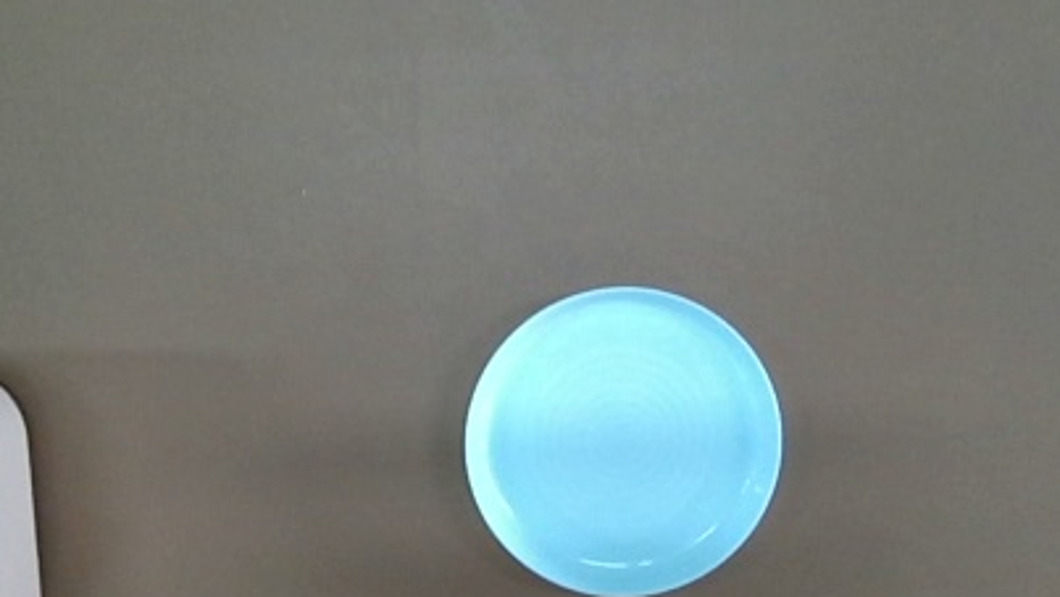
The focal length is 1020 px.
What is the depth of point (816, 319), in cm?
59.9
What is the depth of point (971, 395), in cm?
60.4
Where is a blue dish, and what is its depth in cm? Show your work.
Position in the image: (624, 440)
Opposite edges: (464, 443), (782, 443)
Size in the image = 782 − 464 = 318 px
Actual size ≈ 18.4 cm
Depth = focal length × actual size ÷ size in the image = 1020 × 18.4 ÷ 318 = 59.0 cm
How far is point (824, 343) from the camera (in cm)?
60.1
